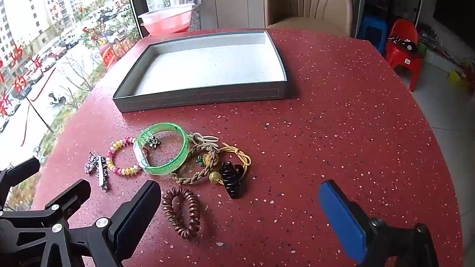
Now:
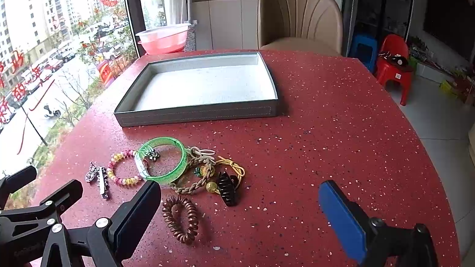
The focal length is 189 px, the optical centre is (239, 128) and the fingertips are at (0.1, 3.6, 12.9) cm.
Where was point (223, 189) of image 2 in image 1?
[227, 180]
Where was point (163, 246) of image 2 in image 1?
[164, 241]
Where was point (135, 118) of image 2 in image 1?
[135, 103]
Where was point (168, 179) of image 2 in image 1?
[169, 169]
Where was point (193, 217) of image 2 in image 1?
[195, 212]
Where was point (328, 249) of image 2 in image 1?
[336, 247]
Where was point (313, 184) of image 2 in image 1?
[324, 175]
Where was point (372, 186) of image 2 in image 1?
[384, 178]
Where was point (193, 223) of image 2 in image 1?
[195, 219]
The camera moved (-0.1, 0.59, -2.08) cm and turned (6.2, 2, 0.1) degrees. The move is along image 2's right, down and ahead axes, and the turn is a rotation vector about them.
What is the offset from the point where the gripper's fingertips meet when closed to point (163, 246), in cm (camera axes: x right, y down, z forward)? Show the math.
Match in image 1: (164, 241)
Lens distortion: too large to triangulate
Depth ≈ 16.8 cm
Right of the camera ≈ -8.4 cm
Down from the camera ≈ 13.2 cm
From the fingertips = (right, down, depth) - fingertips = (-8.4, 13.2, 16.8) - (0.1, 3.6, 12.9) = (-8.5, 9.6, 3.9) cm
Is that point where the fingertips would close? no
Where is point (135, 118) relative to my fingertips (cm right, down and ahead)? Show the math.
Match in image 1: (135, 103)
Lens distortion: too large to triangulate
Depth ≈ 29.8 cm
Right of the camera ≈ -18.3 cm
Down from the camera ≈ -1.8 cm
From the fingertips = (right, down, depth) - fingertips = (-18.3, -1.8, 29.8) - (0.1, 3.6, 12.9) = (-18.4, -5.4, 16.9) cm
Is that point where the fingertips would close? no
